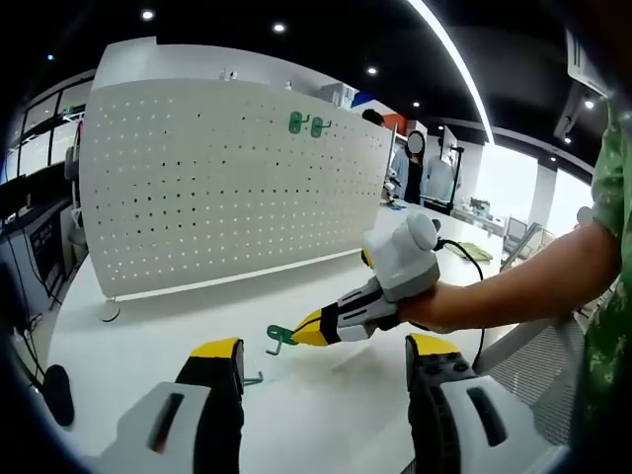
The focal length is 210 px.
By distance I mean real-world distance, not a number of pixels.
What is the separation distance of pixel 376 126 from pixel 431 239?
435 mm

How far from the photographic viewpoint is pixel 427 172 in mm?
2238

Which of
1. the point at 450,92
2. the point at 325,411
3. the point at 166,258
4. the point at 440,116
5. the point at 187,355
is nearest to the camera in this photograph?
the point at 325,411

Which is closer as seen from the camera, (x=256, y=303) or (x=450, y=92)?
(x=256, y=303)

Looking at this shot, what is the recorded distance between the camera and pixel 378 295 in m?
0.222

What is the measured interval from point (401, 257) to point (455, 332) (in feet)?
0.933

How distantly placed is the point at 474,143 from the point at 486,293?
20.079 ft

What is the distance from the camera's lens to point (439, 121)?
156.31 inches

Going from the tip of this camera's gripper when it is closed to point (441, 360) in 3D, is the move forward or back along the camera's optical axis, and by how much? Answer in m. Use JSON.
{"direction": "back", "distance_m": 0.051}

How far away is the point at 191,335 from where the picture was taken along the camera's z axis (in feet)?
0.795

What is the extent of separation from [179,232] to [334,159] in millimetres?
349

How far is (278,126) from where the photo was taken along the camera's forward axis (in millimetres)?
332

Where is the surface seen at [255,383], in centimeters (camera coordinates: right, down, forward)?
(-8.0, 17.1, 20.1)

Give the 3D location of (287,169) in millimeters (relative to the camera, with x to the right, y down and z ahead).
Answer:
(-64, -140, 381)

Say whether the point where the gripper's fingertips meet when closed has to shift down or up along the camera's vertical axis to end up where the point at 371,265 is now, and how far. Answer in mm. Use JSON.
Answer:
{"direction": "up", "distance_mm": 28}

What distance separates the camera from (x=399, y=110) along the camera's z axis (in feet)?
12.658

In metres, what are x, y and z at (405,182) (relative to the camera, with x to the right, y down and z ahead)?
(0.940, -0.670, 2.138)

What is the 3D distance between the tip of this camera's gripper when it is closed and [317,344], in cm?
11.7

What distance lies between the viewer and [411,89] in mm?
2959

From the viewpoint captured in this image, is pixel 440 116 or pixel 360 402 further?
pixel 440 116

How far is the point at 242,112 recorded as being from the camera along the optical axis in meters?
0.280

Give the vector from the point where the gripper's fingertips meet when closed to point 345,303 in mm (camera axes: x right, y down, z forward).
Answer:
(31, 23, 119)

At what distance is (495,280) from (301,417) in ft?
0.854

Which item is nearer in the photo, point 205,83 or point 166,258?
point 205,83

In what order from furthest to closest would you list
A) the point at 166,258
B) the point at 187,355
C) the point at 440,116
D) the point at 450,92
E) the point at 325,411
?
1. the point at 440,116
2. the point at 450,92
3. the point at 166,258
4. the point at 187,355
5. the point at 325,411

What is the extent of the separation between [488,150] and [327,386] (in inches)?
242.85

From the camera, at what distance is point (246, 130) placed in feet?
0.985
